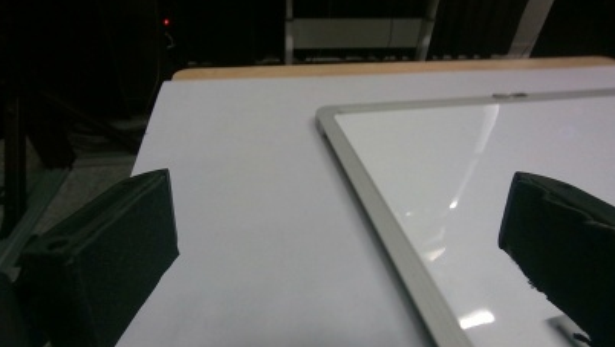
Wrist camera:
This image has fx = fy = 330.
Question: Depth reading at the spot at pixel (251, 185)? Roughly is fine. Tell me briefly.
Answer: Estimated at 262 mm.

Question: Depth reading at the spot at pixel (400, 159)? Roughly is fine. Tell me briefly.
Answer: Estimated at 281 mm.

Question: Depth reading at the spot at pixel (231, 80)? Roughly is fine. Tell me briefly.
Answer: Estimated at 423 mm.

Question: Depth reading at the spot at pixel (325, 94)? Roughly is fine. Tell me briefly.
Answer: Estimated at 398 mm.

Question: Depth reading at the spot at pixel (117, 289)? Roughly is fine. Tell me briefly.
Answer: Estimated at 65 mm.

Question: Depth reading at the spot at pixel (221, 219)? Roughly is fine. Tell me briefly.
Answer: Estimated at 233 mm.

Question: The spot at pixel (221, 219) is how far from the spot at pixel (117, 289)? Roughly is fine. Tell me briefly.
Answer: Around 170 mm, point to point.

